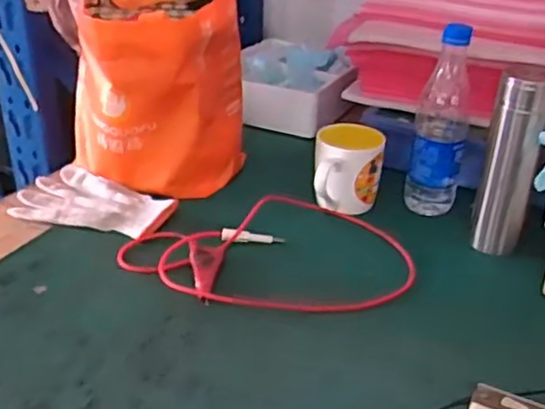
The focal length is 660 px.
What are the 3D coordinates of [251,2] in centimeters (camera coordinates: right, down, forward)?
(-4.0, -39.8, 132.8)

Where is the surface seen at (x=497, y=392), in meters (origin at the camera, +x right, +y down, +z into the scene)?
(0.177, 0.148, 0.512)

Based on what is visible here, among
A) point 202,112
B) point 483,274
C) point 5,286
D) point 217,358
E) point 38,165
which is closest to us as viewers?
point 217,358

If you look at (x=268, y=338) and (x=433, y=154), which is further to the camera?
(x=433, y=154)

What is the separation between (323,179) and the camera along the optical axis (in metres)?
0.765

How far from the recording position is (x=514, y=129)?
2.278 feet

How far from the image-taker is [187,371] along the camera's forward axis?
22.45 inches

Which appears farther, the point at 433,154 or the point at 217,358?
the point at 433,154

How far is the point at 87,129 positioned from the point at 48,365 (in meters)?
0.355

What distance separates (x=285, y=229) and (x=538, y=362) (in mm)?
310

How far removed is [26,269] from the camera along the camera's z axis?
2.258 ft

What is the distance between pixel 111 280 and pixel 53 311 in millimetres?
68

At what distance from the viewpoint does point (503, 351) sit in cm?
60.7

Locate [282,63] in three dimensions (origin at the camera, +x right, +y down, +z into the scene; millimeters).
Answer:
(17, -229, 1092)

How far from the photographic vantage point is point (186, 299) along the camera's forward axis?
25.81 inches

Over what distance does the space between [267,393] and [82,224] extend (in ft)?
1.103

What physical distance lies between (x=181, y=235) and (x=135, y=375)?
0.213 metres

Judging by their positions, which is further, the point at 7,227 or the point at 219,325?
the point at 7,227

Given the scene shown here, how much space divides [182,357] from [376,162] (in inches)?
13.59

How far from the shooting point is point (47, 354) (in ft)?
1.898

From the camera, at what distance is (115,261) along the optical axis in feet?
2.324

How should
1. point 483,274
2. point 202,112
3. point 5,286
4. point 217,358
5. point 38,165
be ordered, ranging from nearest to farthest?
point 217,358 → point 5,286 → point 483,274 → point 202,112 → point 38,165

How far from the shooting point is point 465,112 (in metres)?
0.785
